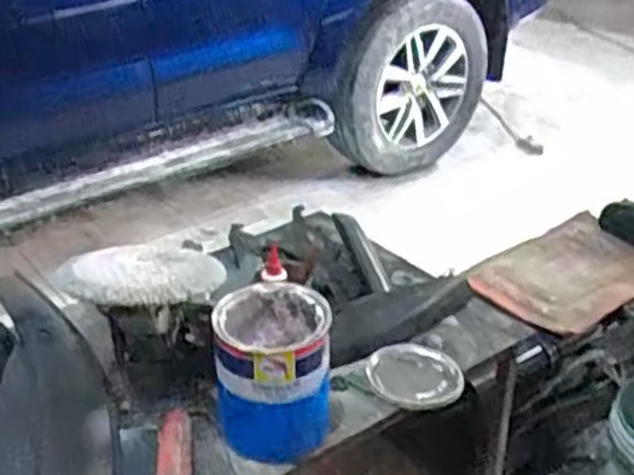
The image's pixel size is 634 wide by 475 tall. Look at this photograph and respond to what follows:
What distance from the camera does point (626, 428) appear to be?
187.8 cm

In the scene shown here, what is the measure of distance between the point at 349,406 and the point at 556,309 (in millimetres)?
893

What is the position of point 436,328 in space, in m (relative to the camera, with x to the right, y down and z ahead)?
(0.223, 0.171, 1.592)

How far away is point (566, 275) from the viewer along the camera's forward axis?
237.5 centimetres

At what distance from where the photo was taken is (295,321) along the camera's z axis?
1309 mm

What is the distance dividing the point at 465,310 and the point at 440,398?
11.96 inches

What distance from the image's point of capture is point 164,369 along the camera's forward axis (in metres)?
1.49

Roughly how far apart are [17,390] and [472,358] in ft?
2.66

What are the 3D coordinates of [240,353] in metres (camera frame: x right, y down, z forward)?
(-0.109, 0.166, 1.179)

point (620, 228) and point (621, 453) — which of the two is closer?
point (621, 453)

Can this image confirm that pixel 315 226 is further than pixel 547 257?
No

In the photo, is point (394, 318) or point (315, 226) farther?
point (315, 226)

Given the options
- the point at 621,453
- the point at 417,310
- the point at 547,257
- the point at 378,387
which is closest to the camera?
the point at 378,387

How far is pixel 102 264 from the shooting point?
1.36 meters

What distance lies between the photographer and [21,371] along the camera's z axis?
1442 millimetres

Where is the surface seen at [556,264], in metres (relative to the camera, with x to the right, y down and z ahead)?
(0.680, 0.077, 2.444)

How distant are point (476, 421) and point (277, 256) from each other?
651 millimetres

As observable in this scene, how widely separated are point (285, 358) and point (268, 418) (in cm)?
16.4

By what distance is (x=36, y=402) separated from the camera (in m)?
1.39

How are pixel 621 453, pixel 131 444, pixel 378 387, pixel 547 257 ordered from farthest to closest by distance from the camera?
pixel 547 257 > pixel 621 453 > pixel 378 387 > pixel 131 444

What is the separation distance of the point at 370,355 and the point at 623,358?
3.368 feet

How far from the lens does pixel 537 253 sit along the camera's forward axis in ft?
8.15

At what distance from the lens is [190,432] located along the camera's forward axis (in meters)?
1.28
